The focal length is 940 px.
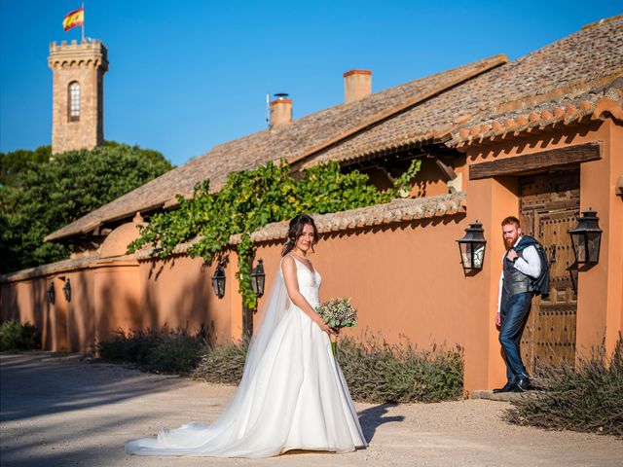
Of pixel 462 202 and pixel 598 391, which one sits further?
pixel 462 202

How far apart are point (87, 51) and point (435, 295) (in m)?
58.1

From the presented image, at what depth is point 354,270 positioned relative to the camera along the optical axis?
1352cm

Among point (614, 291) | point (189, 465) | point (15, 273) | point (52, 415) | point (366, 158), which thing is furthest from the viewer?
point (15, 273)

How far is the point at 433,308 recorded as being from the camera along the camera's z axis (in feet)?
38.4

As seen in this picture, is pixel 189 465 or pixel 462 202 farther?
pixel 462 202

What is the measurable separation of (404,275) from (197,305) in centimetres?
711

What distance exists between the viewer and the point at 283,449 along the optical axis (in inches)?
299

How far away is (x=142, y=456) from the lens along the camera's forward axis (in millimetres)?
7699

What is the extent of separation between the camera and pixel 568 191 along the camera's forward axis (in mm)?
10102

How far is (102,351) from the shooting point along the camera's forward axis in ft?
67.0

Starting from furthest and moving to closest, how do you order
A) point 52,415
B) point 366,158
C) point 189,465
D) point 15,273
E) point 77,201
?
point 77,201 > point 15,273 > point 366,158 > point 52,415 > point 189,465

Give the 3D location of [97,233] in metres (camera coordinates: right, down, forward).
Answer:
(-7.19, 0.02, 31.77)

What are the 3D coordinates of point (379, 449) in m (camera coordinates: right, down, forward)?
(0.56, 1.80, 7.87)

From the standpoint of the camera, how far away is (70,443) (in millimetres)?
8523

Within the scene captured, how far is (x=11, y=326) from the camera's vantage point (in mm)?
28859

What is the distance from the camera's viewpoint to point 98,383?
49.9 ft

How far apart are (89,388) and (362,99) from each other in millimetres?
15961

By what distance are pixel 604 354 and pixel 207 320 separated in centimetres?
1044

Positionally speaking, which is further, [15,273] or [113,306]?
[15,273]

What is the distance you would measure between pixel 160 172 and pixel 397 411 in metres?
39.1

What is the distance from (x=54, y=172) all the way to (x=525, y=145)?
36.7 meters

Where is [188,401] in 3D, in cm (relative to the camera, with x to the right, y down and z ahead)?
(-160, 218, 1226)
